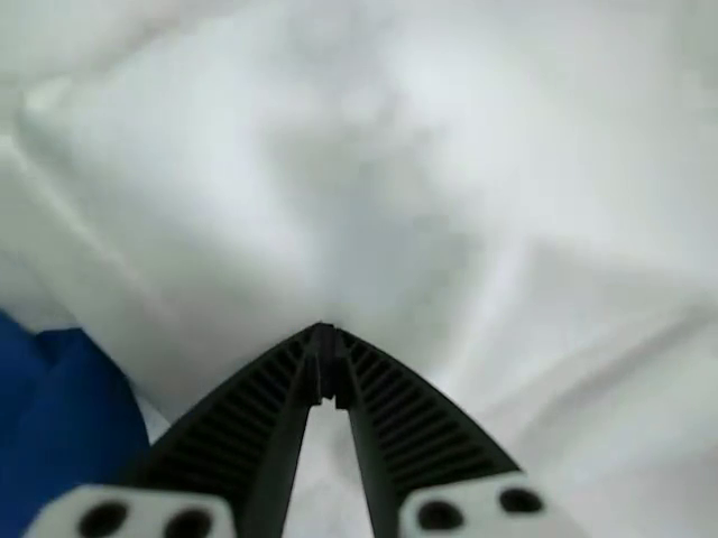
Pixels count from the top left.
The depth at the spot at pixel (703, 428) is 5.6 inches.
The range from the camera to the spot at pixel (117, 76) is 4.8 inches.
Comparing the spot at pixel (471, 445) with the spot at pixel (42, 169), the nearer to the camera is the spot at pixel (471, 445).
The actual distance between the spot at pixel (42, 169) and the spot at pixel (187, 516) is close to 3.7 inches.
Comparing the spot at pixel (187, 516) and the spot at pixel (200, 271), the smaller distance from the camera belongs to the spot at pixel (187, 516).
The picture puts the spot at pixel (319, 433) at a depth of 5.6 inches.
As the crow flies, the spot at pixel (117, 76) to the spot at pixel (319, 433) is 4.1 inches.
